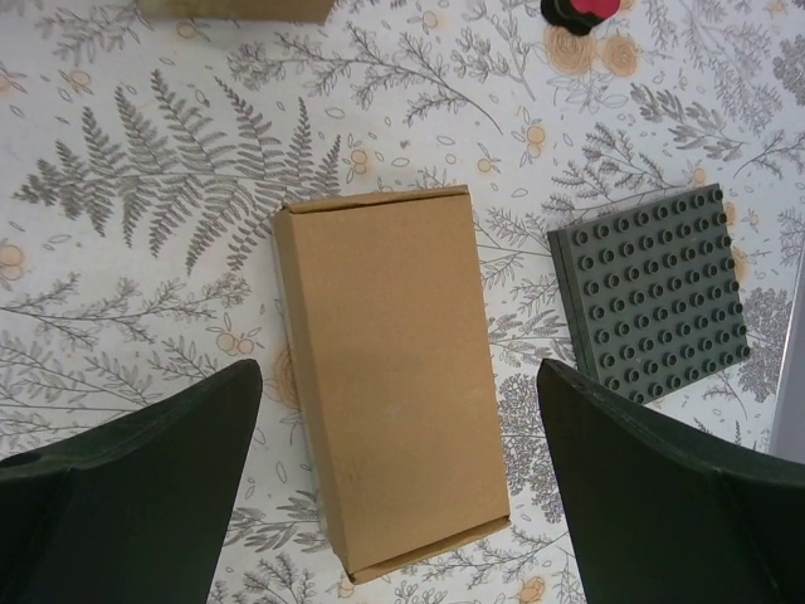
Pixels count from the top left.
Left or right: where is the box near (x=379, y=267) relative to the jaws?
The box near (x=379, y=267)? left.

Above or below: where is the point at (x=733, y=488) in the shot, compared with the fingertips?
In the shot, the point at (x=733, y=488) is below the fingertips.

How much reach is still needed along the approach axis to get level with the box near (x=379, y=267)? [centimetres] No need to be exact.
Roughly 8 centimetres ahead of the tips.

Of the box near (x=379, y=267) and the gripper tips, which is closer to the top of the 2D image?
The box near (x=379, y=267) is closer to the top edge than the gripper tips.

